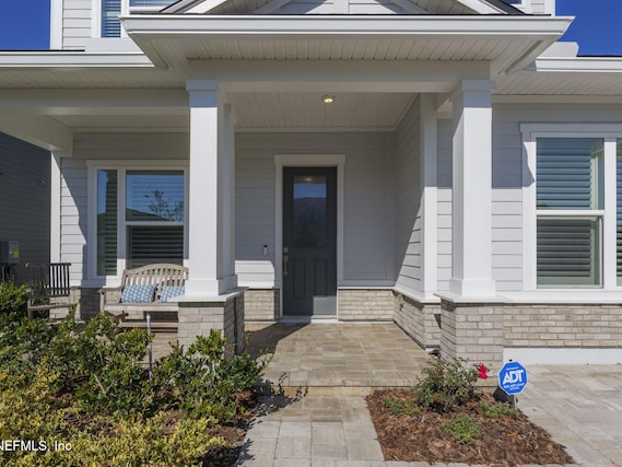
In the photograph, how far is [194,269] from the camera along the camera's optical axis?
3418 mm

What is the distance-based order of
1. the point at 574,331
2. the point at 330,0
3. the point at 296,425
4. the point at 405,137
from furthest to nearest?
the point at 405,137
the point at 574,331
the point at 330,0
the point at 296,425

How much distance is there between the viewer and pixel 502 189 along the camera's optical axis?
14.9 ft

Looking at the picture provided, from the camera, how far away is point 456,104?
368cm

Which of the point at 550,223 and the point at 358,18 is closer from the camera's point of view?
the point at 358,18

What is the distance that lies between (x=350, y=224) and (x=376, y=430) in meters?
3.46

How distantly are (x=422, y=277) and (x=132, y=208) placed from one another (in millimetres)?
4210

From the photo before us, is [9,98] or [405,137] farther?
[405,137]

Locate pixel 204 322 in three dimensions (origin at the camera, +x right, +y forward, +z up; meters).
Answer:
(-0.89, 3.33, -0.75)

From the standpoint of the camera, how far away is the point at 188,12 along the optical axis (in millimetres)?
3155

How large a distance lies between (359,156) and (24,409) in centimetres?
485

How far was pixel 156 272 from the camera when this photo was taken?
5.48 metres

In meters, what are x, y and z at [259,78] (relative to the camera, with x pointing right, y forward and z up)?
(-0.46, 3.56, 1.39)

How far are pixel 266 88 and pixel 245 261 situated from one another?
2843 mm

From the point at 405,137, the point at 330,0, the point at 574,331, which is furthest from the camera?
the point at 405,137

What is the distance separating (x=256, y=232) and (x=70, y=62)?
3.07 meters

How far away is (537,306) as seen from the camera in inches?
173

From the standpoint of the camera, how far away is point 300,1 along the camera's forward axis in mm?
3632

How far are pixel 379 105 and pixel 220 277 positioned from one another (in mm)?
2982

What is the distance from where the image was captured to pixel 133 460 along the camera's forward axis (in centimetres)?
180

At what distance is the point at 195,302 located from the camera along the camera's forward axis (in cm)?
333

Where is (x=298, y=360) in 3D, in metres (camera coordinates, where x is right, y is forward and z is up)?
(-0.12, 3.89, -1.24)

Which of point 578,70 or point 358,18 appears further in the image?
point 578,70
